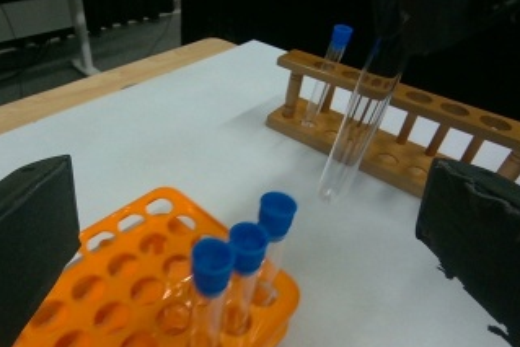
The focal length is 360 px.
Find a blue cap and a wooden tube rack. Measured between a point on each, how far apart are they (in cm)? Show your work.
Blue cap: pixel (212, 251), depth ≈ 13.1 cm
Wooden tube rack: pixel (396, 160), depth ≈ 35.5 cm
Offset in the image plane ≈ 18.7 cm
Depth offset = 35.5 − 13.1 = 22.4 cm
Straight-line distance = √(offset in the image plane² + depth offset²) = √(18.7² + 22.4²) = 29.2 cm
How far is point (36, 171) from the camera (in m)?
0.075
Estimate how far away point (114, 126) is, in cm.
40.3
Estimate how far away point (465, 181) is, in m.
0.072
